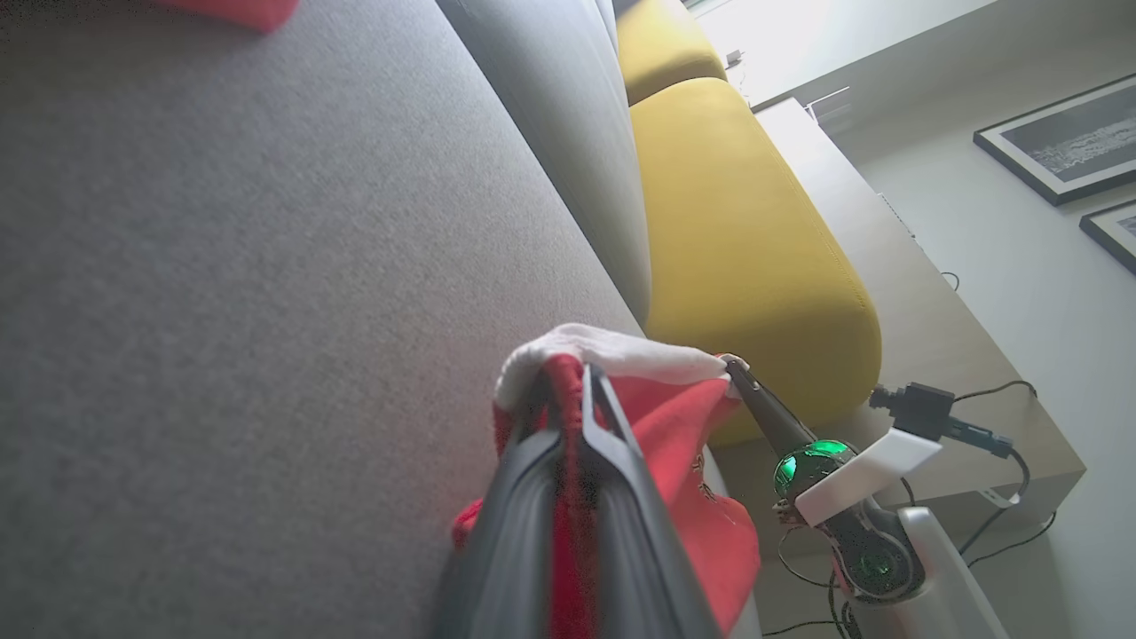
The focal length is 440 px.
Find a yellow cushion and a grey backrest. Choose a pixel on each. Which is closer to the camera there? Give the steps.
Yellow cushion: pixel (759, 298), depth ≈ 67.2 cm
Grey backrest: pixel (294, 245), depth ≈ 11.2 cm
Depths: 11.2 < 67.2
Closer to the camera: grey backrest
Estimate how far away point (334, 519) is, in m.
0.100
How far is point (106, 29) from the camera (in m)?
0.085
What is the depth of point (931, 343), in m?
0.810
